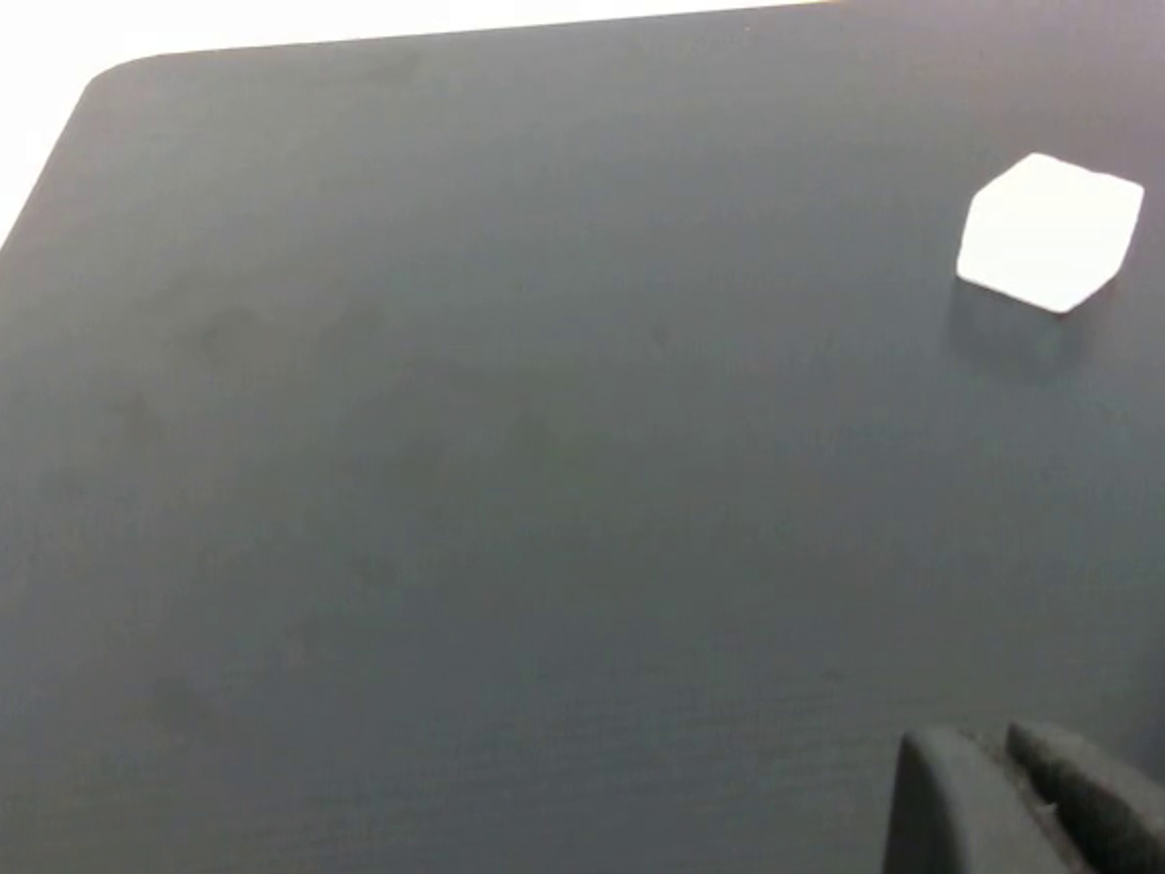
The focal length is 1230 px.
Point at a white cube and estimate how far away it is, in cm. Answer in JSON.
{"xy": [1050, 228], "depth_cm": 34.7}
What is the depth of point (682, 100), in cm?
49.1
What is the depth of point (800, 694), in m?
0.251
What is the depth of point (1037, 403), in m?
0.322
